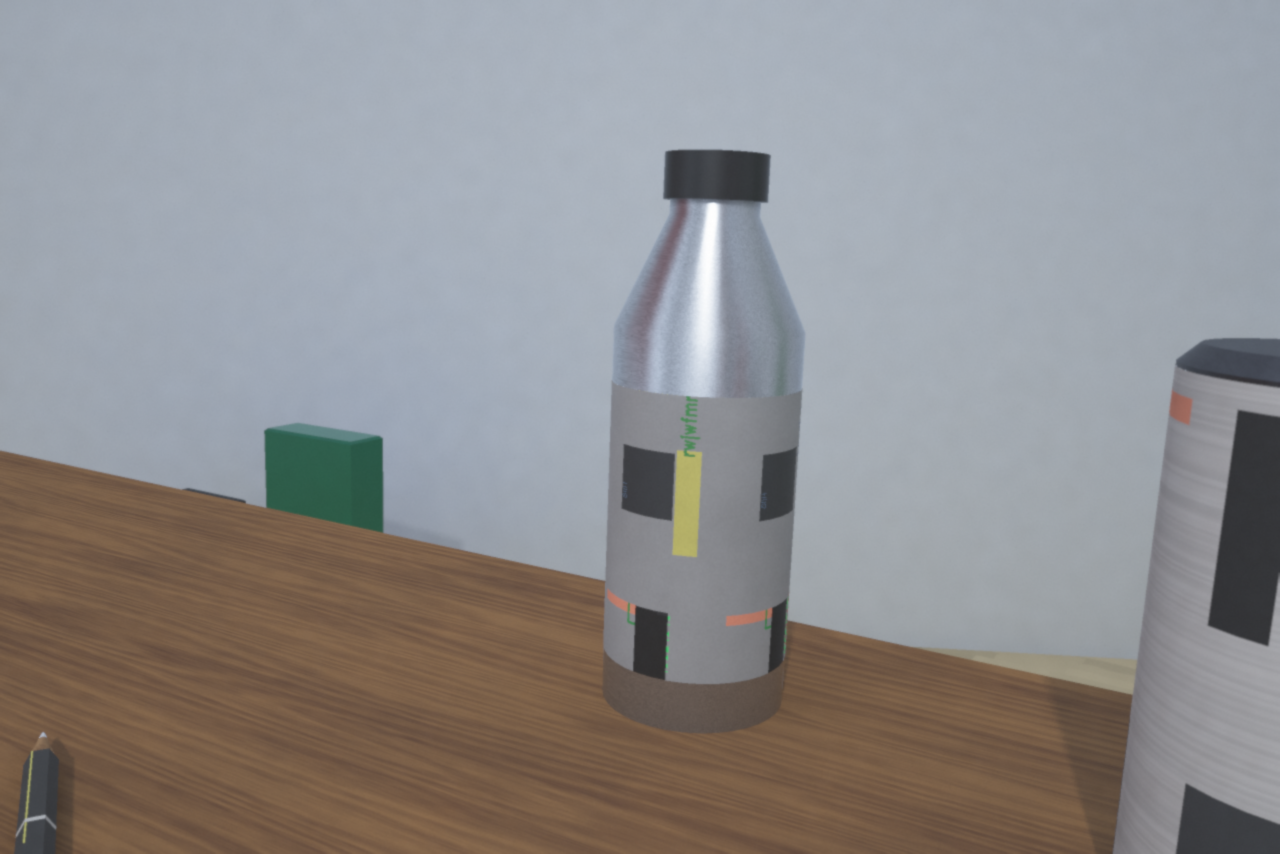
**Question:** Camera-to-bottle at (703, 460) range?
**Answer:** 11.3 inches

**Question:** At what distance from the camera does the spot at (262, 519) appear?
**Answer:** 19.7 inches

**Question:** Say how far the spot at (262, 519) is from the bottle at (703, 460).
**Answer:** 11.5 inches

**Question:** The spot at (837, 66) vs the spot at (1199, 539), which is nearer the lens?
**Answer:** the spot at (1199, 539)

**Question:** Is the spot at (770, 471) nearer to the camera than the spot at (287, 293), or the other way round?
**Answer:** the spot at (770, 471)

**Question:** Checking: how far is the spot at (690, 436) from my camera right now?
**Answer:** 11.2 inches

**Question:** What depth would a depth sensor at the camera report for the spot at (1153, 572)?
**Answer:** 8.5 inches

